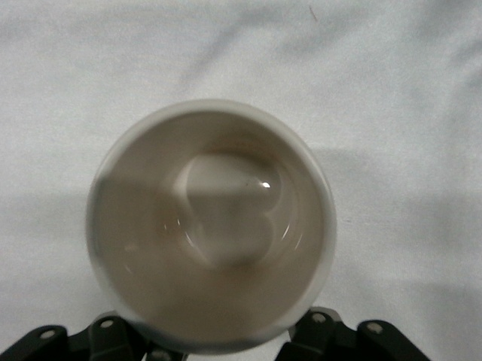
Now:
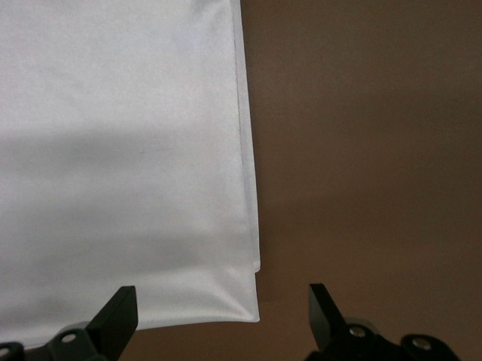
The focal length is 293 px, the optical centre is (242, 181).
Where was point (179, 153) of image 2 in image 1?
[398, 229]
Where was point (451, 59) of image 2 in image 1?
out of view
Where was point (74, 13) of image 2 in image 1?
[306, 61]
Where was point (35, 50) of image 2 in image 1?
[257, 94]
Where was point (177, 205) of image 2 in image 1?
[384, 298]
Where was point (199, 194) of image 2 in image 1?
[417, 288]
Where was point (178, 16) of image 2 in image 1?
[423, 68]
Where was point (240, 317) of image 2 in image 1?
out of view
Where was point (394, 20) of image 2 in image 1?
out of view
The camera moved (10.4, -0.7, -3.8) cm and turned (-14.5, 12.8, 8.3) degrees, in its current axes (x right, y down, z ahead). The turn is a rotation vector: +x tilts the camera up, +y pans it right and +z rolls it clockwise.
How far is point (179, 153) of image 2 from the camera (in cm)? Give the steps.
In image 1: (398, 229)
Lens distortion: small
Corrected for the turn = (398, 229) rotated by (14.5, -12.8, -8.3) degrees = (321, 137)
Parallax in x = 321 − 179 = 142 px
Pixels from centre = 321 − 242 = 79 px
Depth = (focal length × move right − pixels from centre × move ahead) / parallax = (293 × 10.4 − 79 × (-3.8)) / 142 = (3047.2 − (-300.2)) / 142 = 3347.4 / 142 = 23.6 cm
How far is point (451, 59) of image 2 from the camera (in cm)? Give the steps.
In image 1: out of view, so can't triangulate
Estimated depth ≈ 25.3 cm
